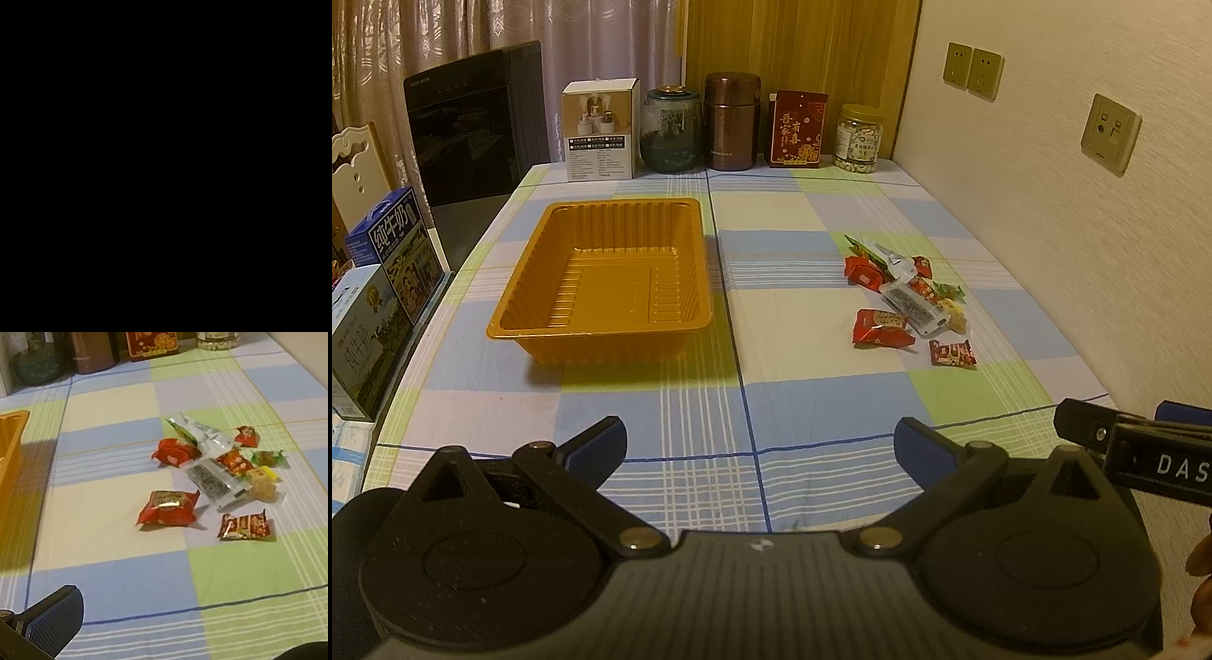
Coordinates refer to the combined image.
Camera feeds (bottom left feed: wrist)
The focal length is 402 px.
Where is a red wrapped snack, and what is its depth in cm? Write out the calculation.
Pixel: (170, 507)
Edge pixels: (141, 510), (195, 510)
Size in the image = 195 - 141 = 54 px
Physical size ≈ 5.9 cm
Distance from the camera = focal length × physical size / size in the image = 402 × 5.9 / 54 = 43.9 cm
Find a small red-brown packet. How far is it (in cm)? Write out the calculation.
Pixel: (246, 526)
Edge pixels: (221, 526), (271, 525)
Size in the image = √((271 - 221)² + (526 - 525)²) = 50 px
Physical size ≈ 5.3 cm
Distance from the camera = focal length × physical size / size in the image = 402 × 5.3 / 50 = 42.6 cm
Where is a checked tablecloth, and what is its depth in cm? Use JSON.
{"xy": [119, 584], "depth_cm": 38.2}
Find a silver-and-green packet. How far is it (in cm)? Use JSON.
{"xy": [199, 434], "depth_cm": 54.4}
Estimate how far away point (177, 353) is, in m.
0.84
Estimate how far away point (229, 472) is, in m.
0.47
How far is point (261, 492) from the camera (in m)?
0.46
